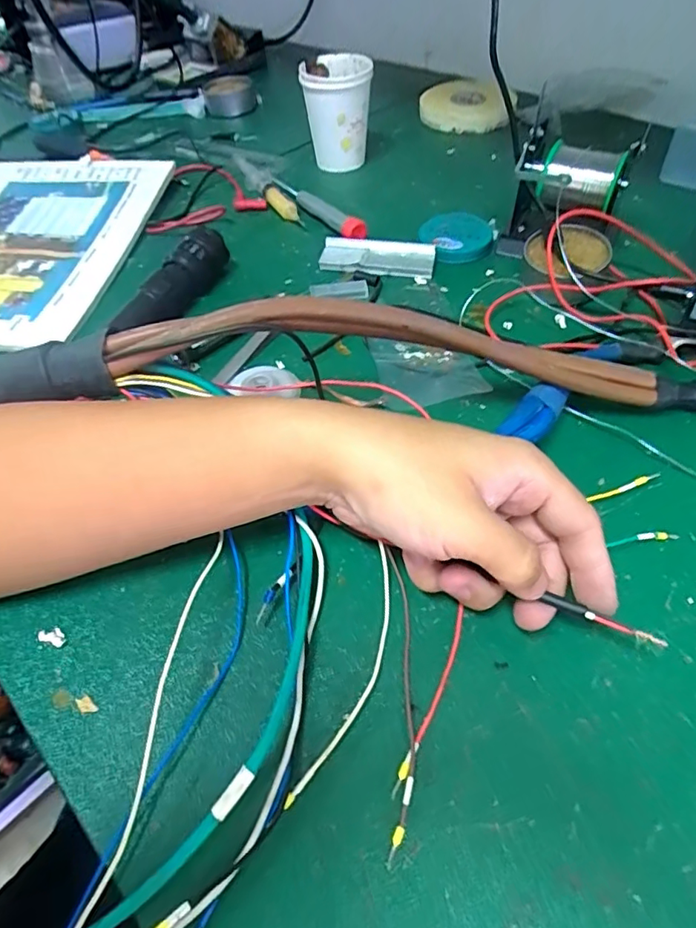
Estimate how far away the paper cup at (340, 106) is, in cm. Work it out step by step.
Edge pixels: (337, 52), (337, 173)
Actual size ≈ 12.5 cm
Size in pixels = 173 - 52 = 121 px
Focal length ≈ 550 px
Depth = focal length · actual size / size in pixels = 550 · 12.5 / 121 = 56.8 cm
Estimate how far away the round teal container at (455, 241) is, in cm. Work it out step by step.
Edge pixels: (417, 238), (494, 238)
Actual size ≈ 6.7 cm
Size in pixels = 494 - 417 = 77 px
Depth = focal length · actual size / size in pixels = 550 · 6.7 / 77 = 47.9 cm
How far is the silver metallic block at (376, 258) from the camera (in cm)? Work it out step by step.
Edge pixels: (322, 252), (435, 262)
Actual size ≈ 9.7 cm
Size in pixels = √((435 - 322)² + (262 - 252)²) = 113 px
Depth = focal length · actual size / size in pixels = 550 · 9.7 / 113 = 47.2 cm
